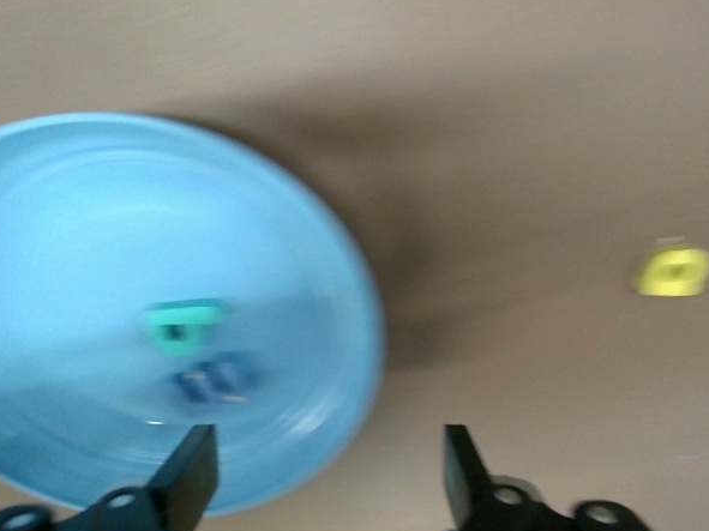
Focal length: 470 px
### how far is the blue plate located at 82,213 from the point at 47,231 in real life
Somewhere around 0.7 in.

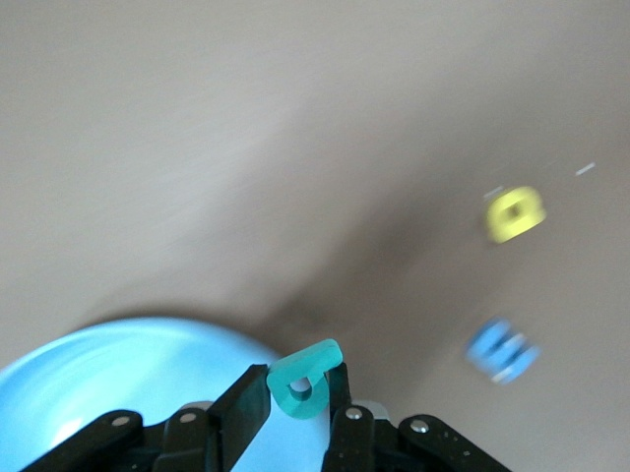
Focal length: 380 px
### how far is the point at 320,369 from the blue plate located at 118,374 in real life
Somewhere around 4.7 in.

